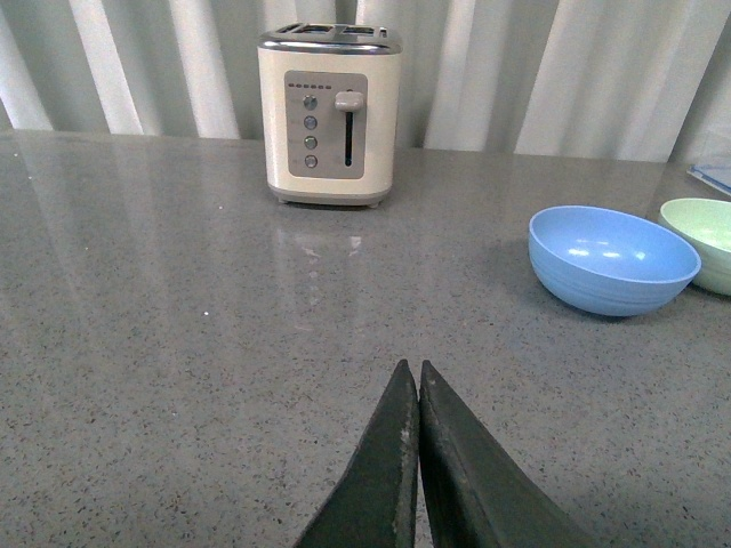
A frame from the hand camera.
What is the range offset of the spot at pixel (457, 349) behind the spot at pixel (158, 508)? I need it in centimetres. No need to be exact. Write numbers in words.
Eleven centimetres

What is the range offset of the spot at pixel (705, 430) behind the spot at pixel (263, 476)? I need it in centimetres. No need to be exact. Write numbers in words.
Four centimetres

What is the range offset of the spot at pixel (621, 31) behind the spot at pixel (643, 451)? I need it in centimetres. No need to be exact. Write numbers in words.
Forty centimetres

